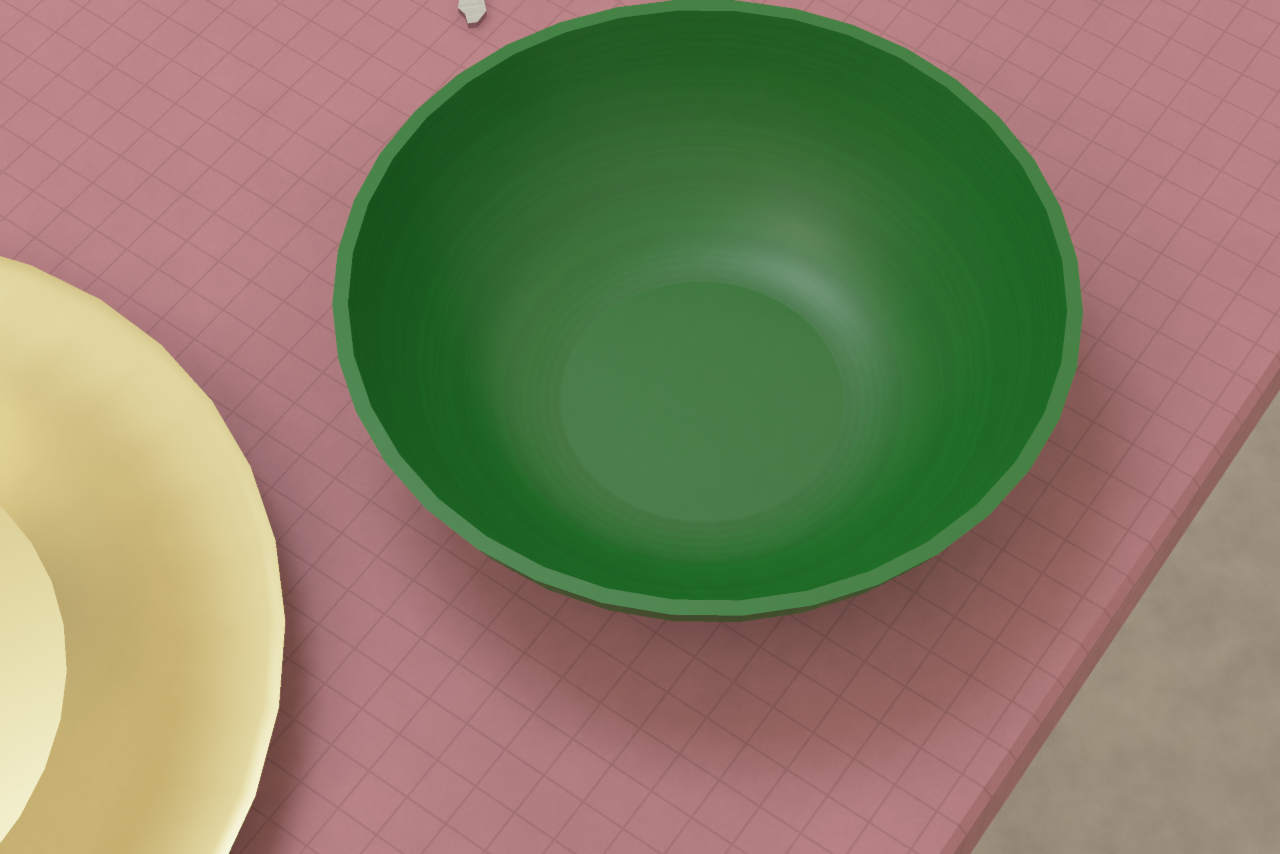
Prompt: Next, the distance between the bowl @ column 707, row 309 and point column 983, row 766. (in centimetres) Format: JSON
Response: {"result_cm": 11.5}

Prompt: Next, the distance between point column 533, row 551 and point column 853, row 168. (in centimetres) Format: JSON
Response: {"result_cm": 11.3}

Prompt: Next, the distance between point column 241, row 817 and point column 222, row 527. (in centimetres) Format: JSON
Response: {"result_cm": 6.2}

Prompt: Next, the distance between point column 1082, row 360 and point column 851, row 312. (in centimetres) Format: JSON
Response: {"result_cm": 5.0}

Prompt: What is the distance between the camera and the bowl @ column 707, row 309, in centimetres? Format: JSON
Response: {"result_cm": 48.7}

